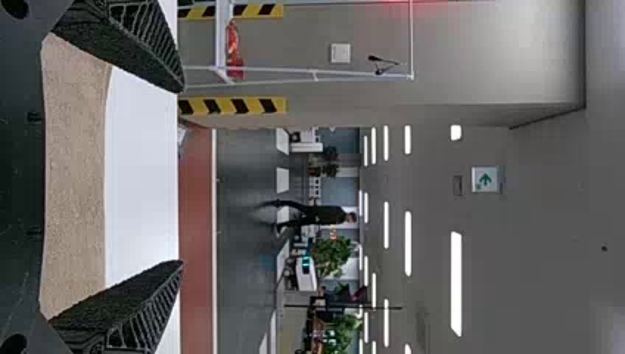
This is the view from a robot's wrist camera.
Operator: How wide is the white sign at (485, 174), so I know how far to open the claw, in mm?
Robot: Looks like 254 millimeters.
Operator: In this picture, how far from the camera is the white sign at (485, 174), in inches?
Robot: It's roughly 114.6 inches from the lens.
